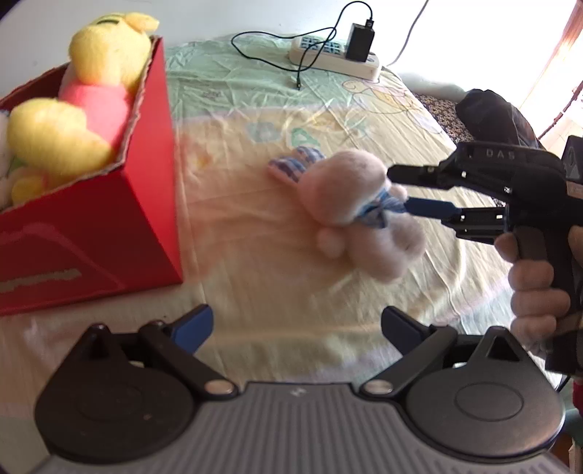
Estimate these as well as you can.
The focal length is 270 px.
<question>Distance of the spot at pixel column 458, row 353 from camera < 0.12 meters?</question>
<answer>yes</answer>
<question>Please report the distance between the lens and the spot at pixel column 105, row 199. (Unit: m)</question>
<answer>~0.101 meters</answer>
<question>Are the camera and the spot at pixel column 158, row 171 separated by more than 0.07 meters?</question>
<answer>yes</answer>
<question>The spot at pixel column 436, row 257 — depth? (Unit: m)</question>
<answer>~0.253 meters</answer>
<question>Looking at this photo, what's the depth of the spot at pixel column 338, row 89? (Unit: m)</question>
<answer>~0.384 meters</answer>
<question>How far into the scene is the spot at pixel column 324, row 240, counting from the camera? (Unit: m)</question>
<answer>~0.225 meters</answer>
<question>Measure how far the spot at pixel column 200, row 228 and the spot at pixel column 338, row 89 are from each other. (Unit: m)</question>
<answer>~0.317 meters</answer>
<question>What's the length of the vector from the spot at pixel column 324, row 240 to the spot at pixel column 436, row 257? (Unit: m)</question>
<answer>~0.124 meters</answer>
